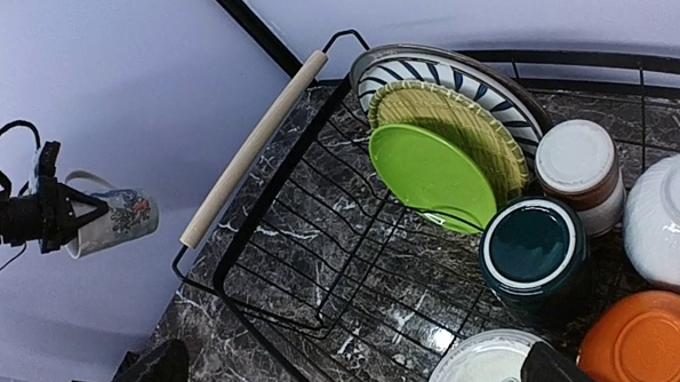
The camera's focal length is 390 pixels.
Give the horizontal direction the orange bowl @ (652, 352) has to move in to be centred in the image. Answer: Left.
What is the depth of the lime-green plate @ (425, 170) relative to the orange bowl @ (652, 352), as seen from the camera: closer or farther? Answer: Farther.
For moving the orange bowl @ (652, 352) to the lime-green plate @ (425, 170), state the direction in the image: up or down. Answer: Up.
From the camera's view, is the gripper positioned to the right of the lime-green plate @ (425, 170)? Write 1 for yes and 0 for no. Answer: 0
